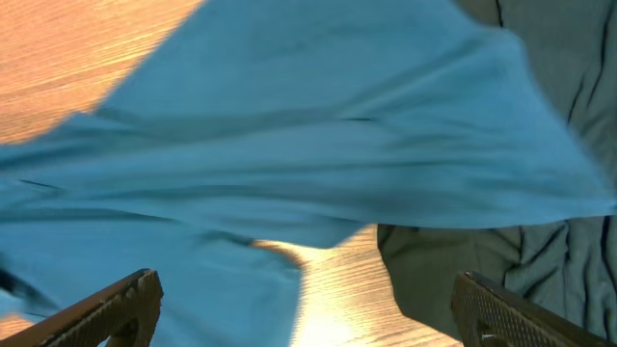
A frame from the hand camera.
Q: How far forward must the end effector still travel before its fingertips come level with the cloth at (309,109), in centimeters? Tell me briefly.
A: 28.8 centimeters or so.
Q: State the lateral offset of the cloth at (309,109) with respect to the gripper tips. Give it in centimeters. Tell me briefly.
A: 0.3 centimeters to the right, roughly.
